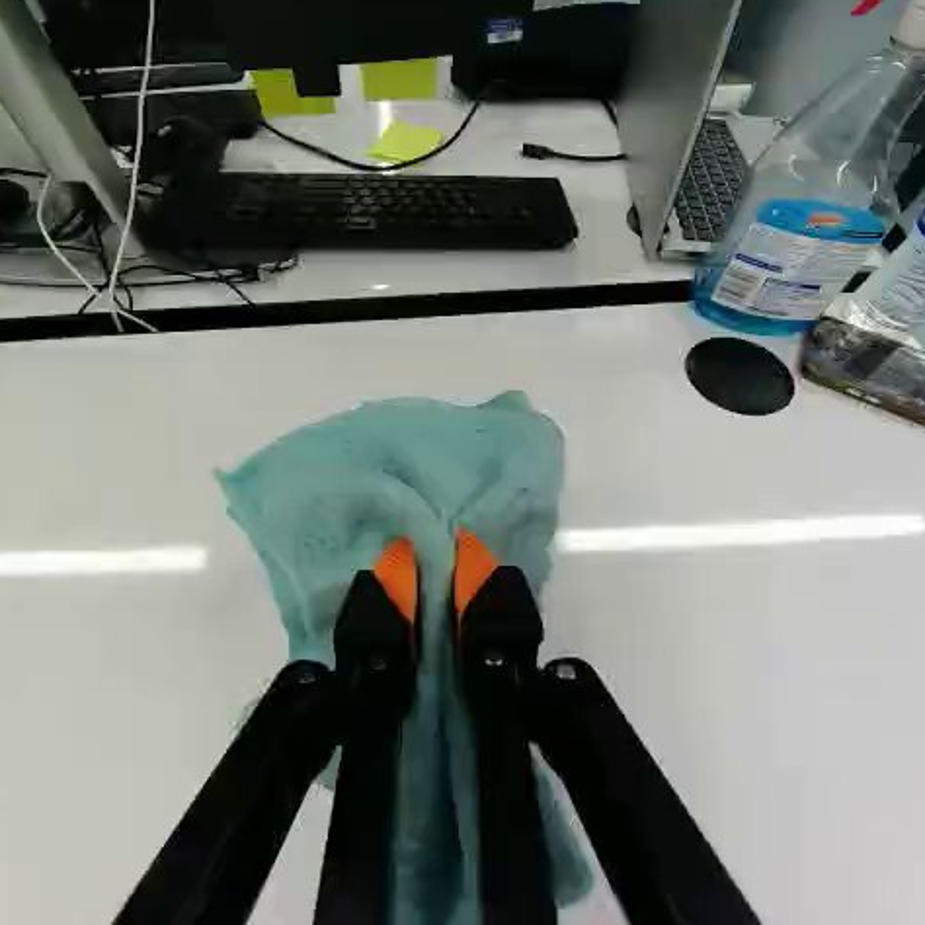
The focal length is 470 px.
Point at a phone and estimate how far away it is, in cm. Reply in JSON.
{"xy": [892, 377], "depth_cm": 39.1}
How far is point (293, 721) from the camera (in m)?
0.111
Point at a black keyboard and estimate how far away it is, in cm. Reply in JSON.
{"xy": [211, 211], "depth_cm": 47.5}
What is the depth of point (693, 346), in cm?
42.5
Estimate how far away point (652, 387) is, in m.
0.403
